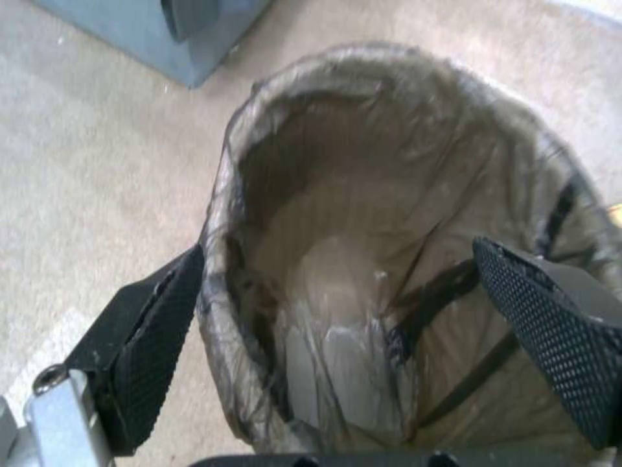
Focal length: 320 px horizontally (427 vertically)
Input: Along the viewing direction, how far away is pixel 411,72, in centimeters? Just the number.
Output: 24.1
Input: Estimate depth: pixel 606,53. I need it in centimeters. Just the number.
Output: 81.0
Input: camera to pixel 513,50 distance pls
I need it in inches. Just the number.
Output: 29.9
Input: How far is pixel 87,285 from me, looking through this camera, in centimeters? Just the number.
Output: 39.2
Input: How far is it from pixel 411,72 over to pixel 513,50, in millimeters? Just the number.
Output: 708
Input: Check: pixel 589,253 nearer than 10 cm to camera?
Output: nope
